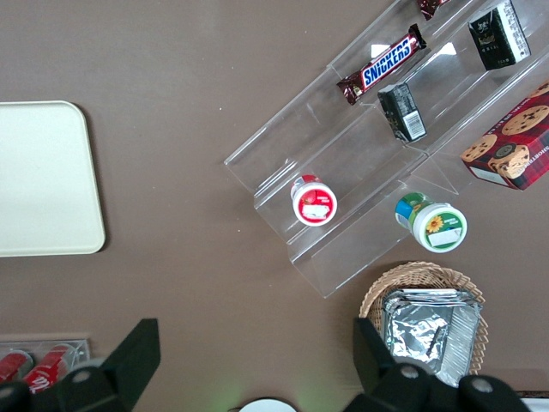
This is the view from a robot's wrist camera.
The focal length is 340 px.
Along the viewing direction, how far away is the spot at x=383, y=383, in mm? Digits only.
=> 95
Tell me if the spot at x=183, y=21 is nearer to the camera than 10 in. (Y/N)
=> N
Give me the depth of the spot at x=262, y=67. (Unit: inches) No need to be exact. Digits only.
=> 21
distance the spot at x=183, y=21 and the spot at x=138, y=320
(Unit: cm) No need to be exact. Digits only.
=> 53
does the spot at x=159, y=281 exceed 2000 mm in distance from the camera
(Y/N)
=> N
